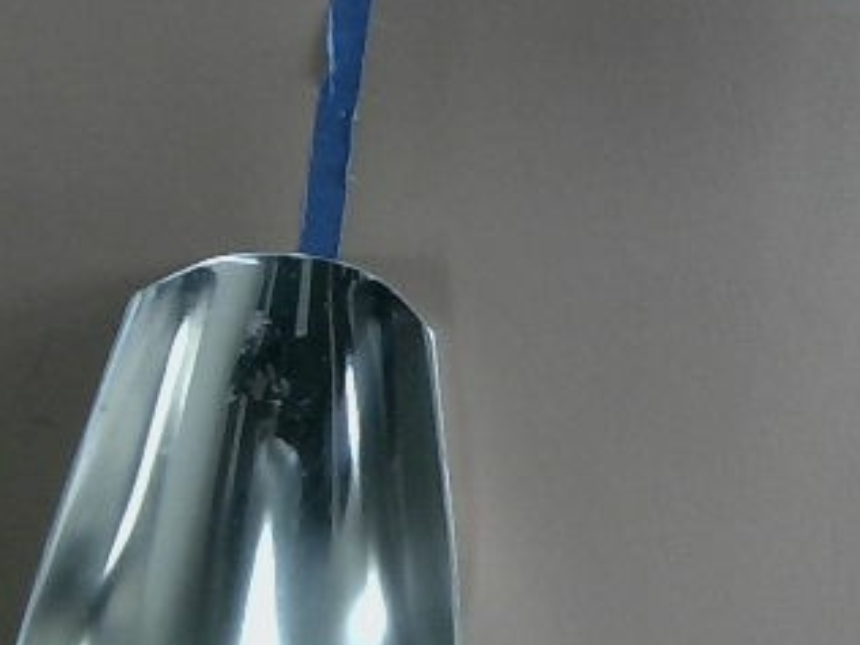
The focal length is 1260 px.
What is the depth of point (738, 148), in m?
0.315
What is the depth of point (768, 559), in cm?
31.9
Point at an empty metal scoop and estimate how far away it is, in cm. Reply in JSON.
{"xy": [243, 608], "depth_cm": 28.8}
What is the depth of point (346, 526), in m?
0.294
